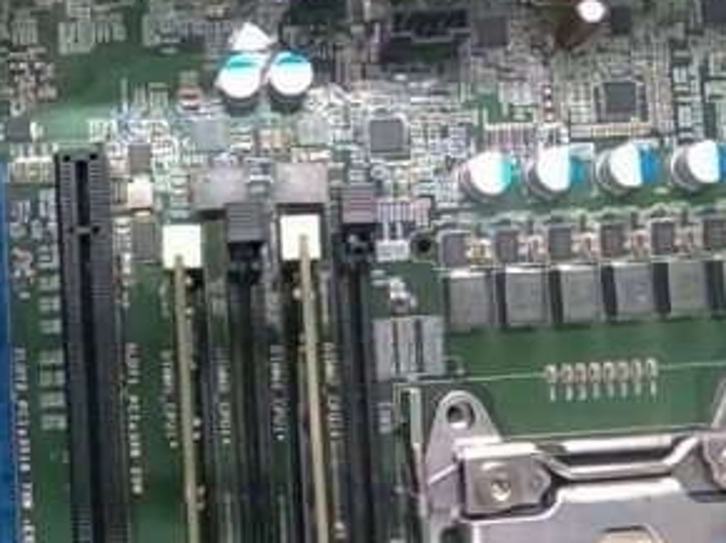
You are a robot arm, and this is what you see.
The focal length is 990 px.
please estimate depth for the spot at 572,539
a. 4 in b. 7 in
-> b. 7 in
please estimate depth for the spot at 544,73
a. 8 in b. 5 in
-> a. 8 in
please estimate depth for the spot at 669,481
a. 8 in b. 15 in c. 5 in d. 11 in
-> a. 8 in
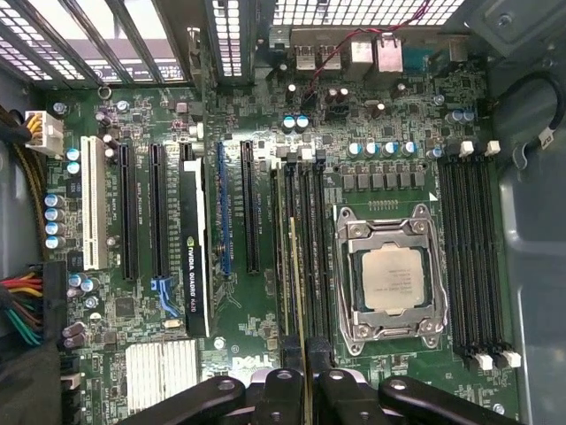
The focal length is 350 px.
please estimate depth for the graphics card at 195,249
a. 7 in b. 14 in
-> a. 7 in
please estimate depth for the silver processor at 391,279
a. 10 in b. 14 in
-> a. 10 in
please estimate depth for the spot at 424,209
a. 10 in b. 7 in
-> a. 10 in
